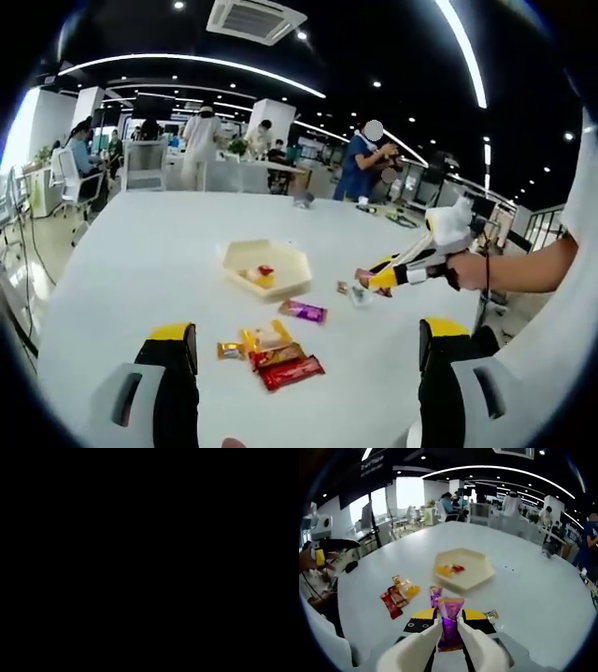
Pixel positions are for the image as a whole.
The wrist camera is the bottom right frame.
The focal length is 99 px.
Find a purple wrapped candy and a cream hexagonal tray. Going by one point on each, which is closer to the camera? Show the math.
Purple wrapped candy: pixel (451, 611), depth ≈ 11.1 cm
Cream hexagonal tray: pixel (479, 574), depth ≈ 32.5 cm
Depths: 11.1 < 32.5
Closer: purple wrapped candy
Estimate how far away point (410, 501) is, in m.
4.069
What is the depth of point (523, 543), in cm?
60.2
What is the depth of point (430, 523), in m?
3.758
